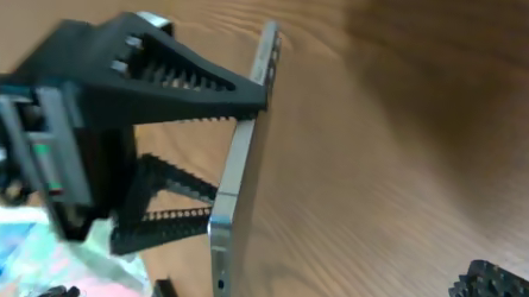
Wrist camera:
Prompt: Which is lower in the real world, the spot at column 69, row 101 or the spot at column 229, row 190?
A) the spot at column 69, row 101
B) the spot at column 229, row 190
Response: B

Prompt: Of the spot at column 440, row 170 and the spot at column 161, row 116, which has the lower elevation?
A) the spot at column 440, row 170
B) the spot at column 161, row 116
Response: A

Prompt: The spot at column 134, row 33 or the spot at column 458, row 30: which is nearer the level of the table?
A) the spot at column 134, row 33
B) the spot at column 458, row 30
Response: B

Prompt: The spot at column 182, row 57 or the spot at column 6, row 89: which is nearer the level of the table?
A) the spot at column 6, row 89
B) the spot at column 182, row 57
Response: B

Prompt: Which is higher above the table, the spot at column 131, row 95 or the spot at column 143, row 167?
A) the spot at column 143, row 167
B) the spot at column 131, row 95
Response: B

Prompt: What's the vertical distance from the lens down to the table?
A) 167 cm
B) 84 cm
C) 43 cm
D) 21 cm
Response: D

